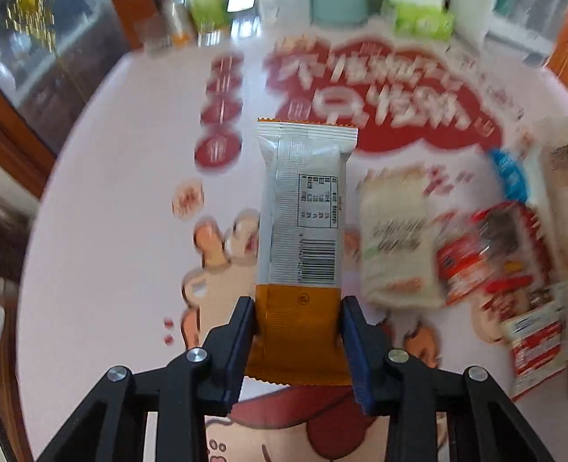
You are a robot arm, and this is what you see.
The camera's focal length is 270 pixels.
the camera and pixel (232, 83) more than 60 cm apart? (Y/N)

N

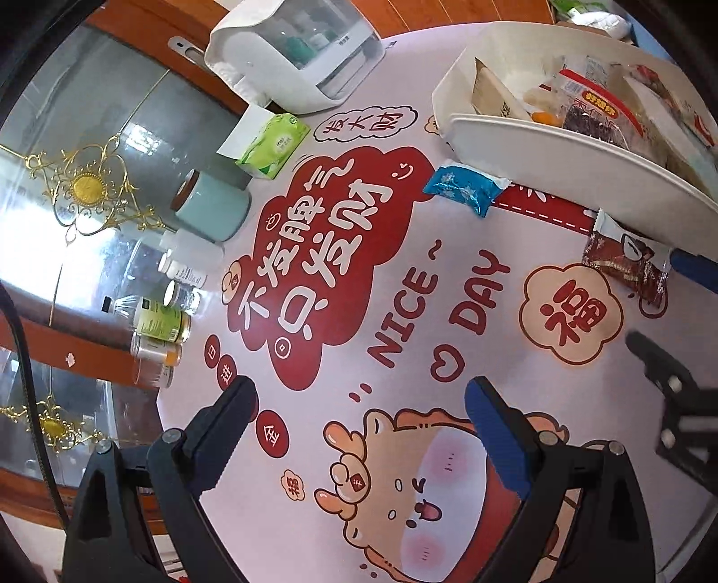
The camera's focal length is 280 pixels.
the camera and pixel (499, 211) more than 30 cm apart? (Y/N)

N

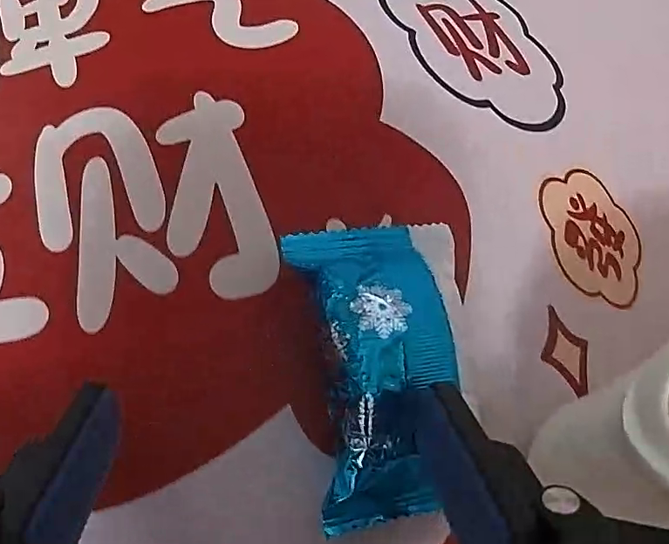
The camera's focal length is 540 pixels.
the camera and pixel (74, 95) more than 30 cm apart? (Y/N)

N

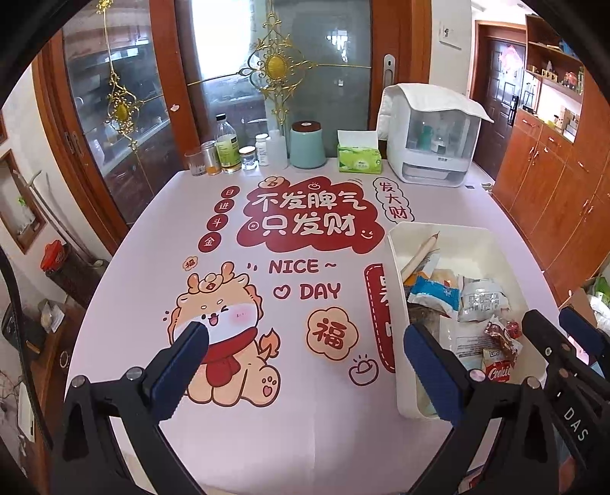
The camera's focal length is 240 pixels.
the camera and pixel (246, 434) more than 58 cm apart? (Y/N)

N

